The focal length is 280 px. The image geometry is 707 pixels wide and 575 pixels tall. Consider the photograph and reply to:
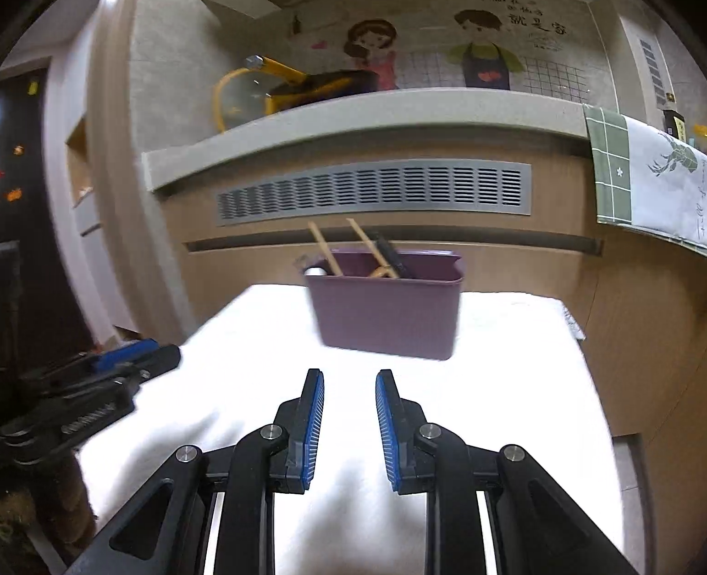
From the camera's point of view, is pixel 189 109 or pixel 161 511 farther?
pixel 189 109

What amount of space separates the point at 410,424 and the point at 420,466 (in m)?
0.018

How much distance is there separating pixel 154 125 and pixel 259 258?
0.485 m

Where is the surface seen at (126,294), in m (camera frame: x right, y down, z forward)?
(-0.615, 0.009, 0.583)

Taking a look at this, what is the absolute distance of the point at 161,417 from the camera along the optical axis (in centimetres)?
25.9

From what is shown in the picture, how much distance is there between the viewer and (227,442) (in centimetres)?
23.3

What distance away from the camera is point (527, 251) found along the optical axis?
385mm

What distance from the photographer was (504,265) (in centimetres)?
40.7

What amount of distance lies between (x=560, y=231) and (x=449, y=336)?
0.876 feet

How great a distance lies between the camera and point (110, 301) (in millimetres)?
1287

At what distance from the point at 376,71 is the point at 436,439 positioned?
1066 mm

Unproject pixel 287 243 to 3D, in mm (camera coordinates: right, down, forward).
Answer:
(-127, -85, 529)

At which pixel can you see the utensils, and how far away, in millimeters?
(325, 248), 382 millimeters

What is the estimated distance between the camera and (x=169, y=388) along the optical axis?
0.306 metres

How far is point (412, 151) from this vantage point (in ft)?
1.249

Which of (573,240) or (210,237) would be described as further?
(210,237)

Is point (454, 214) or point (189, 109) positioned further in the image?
point (189, 109)

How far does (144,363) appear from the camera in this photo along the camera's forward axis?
0.143 m
